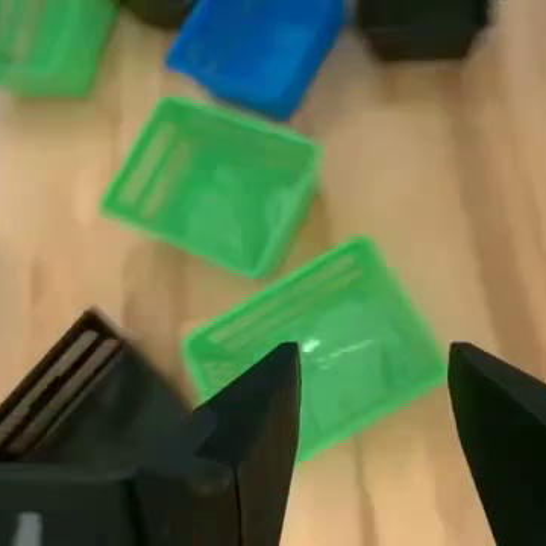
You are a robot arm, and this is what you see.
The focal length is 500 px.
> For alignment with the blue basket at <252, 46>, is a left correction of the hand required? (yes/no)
Yes.
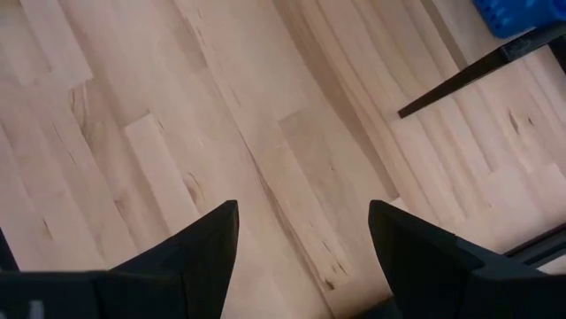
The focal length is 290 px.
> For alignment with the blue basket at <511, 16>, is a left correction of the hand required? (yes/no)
No.
